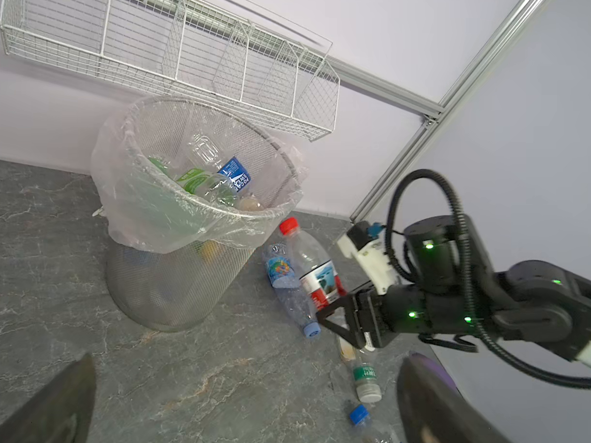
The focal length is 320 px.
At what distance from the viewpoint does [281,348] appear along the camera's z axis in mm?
634

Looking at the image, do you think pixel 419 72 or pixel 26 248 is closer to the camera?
pixel 26 248

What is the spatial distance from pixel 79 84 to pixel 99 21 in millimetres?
121

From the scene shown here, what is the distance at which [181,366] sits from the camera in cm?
50.0

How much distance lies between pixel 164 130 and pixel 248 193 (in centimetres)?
17.0

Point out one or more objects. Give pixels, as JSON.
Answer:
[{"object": "blue-labelled bottle", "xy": [288, 285]}]

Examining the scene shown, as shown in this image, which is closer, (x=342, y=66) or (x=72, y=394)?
(x=72, y=394)

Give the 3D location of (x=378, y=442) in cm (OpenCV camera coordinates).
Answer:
(12.4, 33.0, 58.4)

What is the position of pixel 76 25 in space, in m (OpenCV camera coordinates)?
(-0.377, -0.316, 0.482)

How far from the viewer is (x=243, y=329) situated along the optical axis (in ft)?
2.002

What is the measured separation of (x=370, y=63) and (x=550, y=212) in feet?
1.544

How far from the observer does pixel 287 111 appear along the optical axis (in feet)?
2.513

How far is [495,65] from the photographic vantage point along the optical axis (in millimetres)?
876

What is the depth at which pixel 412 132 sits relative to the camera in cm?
99.9

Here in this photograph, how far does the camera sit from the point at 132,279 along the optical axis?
0.459m

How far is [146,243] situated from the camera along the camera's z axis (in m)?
0.365

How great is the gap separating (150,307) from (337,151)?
65.0 cm

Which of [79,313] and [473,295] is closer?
[473,295]
